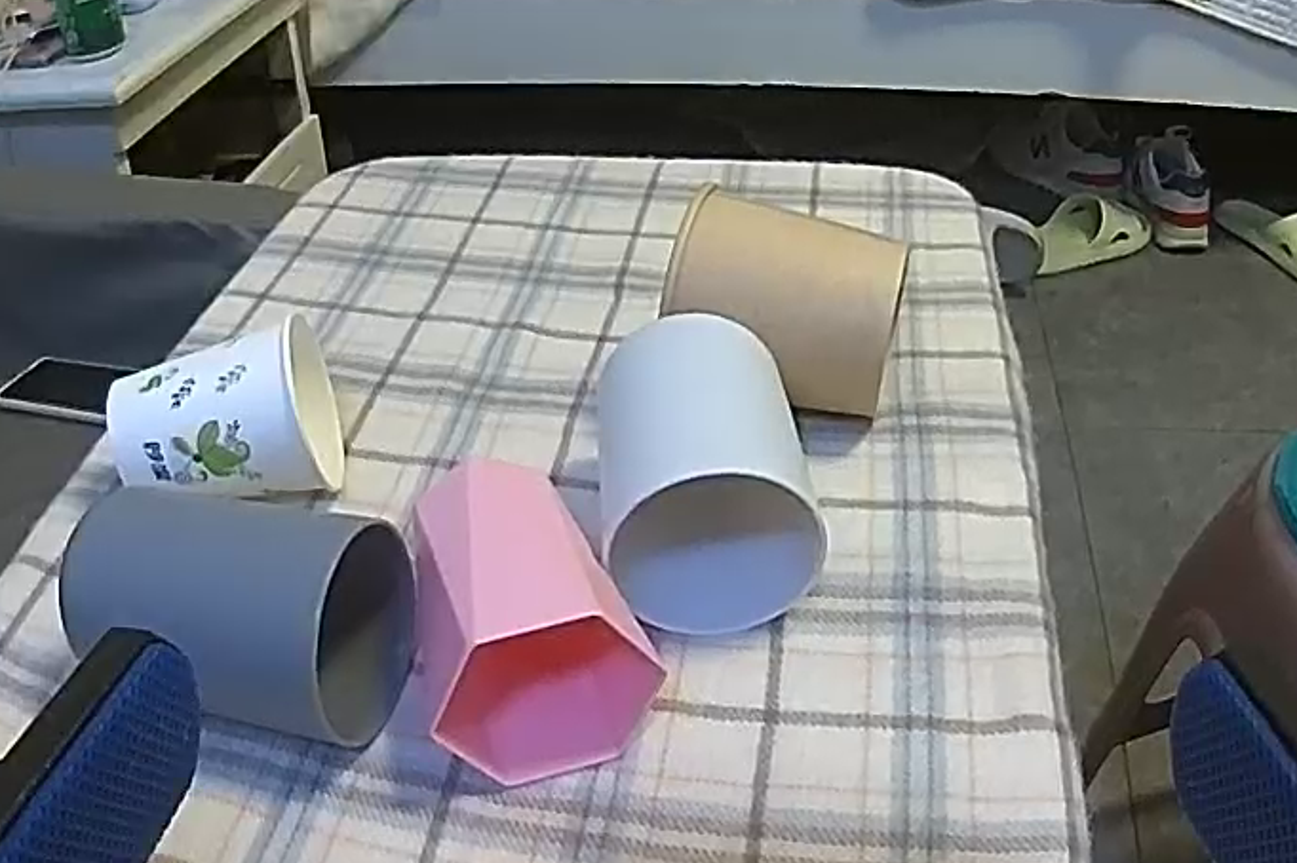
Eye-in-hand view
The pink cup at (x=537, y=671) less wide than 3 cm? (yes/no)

no

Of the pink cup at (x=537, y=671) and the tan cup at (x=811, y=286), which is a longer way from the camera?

tan cup

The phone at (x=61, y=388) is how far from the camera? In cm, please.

82.7

